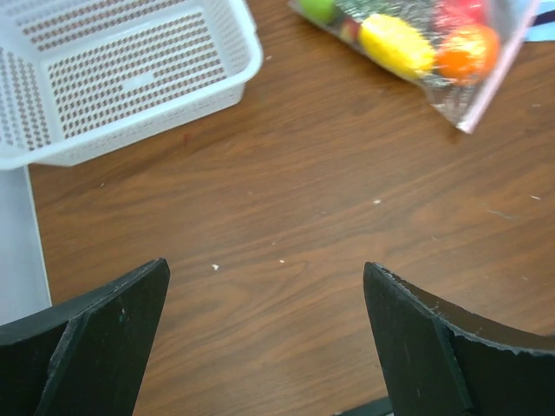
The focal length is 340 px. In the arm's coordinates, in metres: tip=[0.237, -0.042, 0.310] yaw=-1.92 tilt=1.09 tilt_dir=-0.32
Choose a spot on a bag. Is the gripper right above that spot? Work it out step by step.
Bag: pixel (434, 43)
Where the gripper would land: (286, 286)
Error right in the picture ≈ 0.201 m
Error up in the picture ≈ 0.315 m
Picture right, in the arm's axes = (cos(yaw), sin(yaw)) = (cos(-1.92), sin(-1.92)) = (-0.342, -0.940)
Picture up, in the arm's axes = (-sin(yaw), cos(yaw)) = (0.940, -0.342)
Move = error right * picture right + error up * picture up = 0.201 * (-0.342, -0.940) + 0.315 * (0.940, -0.342) = (0.227, -0.297) m
New position = tip + move = (0.237, -0.042) + (0.227, -0.297) = (0.464, -0.339) m
Distance to move = sqrt(0.227^2 + (-0.297)^2) = 0.374 m
Lined up (within 0.02 m)? 0.374 >= 0.02, so no
